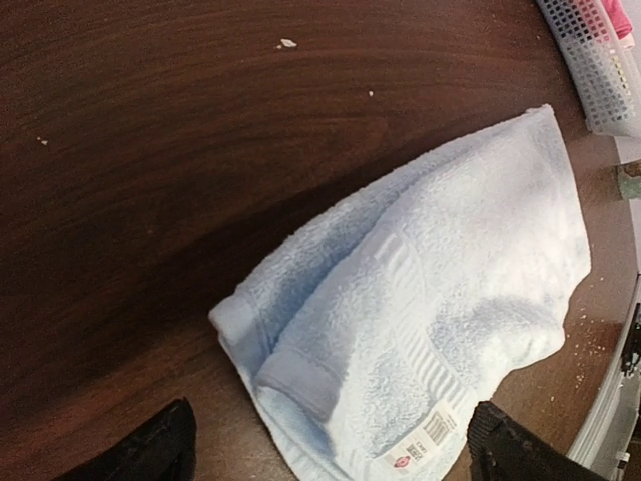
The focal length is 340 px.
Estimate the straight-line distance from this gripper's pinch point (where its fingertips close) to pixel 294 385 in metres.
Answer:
0.02

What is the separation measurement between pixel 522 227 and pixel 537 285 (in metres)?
0.05

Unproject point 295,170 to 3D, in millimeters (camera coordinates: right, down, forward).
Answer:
(-15, -37, 153)

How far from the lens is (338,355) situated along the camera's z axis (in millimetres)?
109

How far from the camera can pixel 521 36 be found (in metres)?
0.31

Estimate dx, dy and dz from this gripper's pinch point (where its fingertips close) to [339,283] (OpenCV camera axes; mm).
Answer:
(3, -41, 34)

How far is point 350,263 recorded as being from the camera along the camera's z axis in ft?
0.44

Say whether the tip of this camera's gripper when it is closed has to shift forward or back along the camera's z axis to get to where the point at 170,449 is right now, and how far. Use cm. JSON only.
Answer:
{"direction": "back", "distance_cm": 1.8}

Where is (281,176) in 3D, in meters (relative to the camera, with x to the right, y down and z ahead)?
(-0.021, -0.034, 0.150)

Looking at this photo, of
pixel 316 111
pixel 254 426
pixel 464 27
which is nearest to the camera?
pixel 254 426

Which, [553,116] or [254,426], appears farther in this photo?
[553,116]

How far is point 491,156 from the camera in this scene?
19.6 cm

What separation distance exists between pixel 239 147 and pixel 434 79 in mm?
152

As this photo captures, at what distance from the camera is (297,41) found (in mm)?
157

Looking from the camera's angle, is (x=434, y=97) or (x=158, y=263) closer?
(x=158, y=263)

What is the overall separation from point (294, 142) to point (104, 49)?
103mm

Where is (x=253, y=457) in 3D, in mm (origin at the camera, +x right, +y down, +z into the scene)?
(-35, 96, 134)

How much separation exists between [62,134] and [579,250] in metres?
0.41

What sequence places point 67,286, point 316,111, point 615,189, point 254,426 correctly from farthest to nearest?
1. point 615,189
2. point 316,111
3. point 254,426
4. point 67,286

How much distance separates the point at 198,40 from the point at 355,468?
0.22 metres

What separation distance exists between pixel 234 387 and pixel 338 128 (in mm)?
134

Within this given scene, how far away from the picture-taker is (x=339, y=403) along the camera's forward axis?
10.2 cm

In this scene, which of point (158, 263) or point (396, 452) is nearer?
point (158, 263)

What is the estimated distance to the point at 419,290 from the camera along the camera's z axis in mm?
159

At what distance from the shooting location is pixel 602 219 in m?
0.40

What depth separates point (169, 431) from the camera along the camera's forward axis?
7.5 centimetres

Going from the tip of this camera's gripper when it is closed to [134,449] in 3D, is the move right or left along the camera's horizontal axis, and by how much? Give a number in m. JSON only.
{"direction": "left", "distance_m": 0.047}
